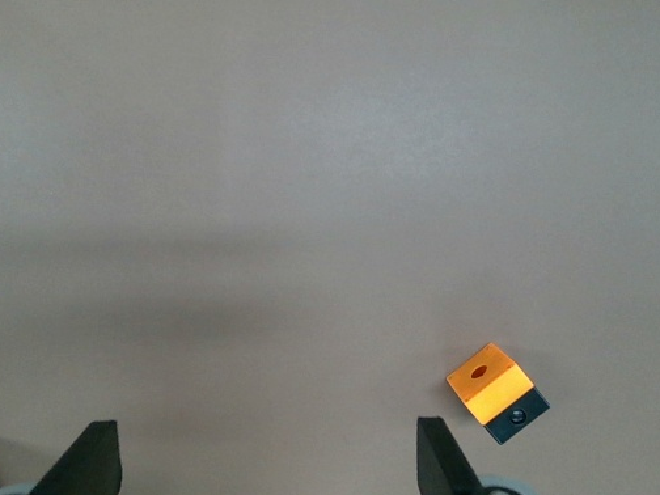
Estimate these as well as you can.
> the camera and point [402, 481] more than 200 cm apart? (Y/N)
N
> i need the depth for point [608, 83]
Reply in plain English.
58.6 cm.
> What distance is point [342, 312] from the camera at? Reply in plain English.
It's 60.8 cm away.
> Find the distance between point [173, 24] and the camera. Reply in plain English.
Roughly 55.0 cm.
